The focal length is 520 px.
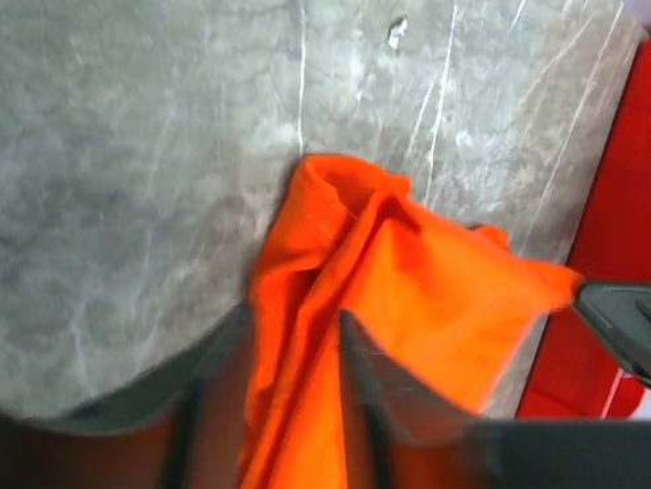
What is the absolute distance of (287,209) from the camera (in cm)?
20.3

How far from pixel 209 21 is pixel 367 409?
0.13 metres

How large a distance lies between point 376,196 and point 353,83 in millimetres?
53

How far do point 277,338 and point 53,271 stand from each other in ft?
0.28

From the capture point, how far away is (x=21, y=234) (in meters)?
0.14

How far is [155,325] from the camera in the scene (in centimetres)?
18.1

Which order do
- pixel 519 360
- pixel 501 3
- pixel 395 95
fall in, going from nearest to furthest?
pixel 395 95, pixel 501 3, pixel 519 360

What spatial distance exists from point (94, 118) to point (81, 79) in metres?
0.01

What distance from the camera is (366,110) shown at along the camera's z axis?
0.746 feet

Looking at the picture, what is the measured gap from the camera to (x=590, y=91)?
417mm

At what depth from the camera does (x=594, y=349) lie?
1.591 ft

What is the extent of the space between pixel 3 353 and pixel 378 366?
0.11m

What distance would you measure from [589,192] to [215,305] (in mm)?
427

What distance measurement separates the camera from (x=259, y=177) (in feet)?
0.64

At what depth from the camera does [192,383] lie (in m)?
0.09

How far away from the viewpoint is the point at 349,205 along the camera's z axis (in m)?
0.20

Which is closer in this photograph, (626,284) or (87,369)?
(87,369)

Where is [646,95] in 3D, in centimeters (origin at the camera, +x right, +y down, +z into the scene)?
(28.3, -13.1, 46.0)

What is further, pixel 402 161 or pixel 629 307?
pixel 629 307

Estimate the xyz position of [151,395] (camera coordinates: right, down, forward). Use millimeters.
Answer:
(-28, 24, 82)

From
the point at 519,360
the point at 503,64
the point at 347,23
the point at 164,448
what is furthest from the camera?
the point at 519,360

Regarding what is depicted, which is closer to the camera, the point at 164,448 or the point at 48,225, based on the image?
the point at 164,448

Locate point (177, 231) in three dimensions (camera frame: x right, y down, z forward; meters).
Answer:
(-0.051, -0.004, 0.176)
